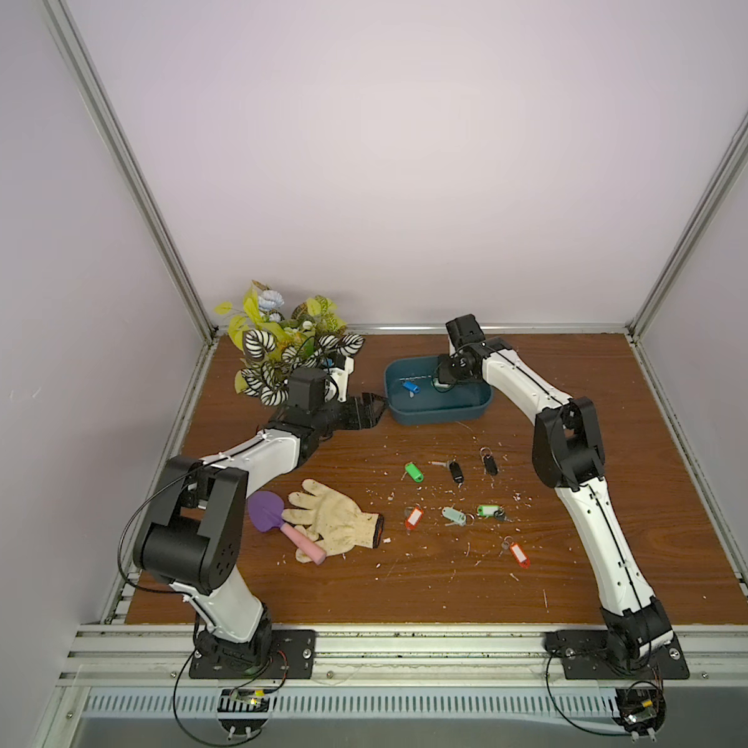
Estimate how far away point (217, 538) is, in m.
0.472
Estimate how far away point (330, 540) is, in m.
0.873
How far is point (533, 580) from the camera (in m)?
0.831
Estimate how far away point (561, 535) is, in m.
0.890
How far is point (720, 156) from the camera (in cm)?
91.2
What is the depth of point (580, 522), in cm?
69.7
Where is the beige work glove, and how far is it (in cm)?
(329, 520), 89.8 cm
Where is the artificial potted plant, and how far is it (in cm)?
(274, 338), 86.7 cm
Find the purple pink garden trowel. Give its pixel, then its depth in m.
(267, 507), 0.902 m
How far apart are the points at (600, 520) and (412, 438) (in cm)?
44.3
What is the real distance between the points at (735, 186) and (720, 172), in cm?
4.2
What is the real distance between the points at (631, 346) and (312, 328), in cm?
85.8
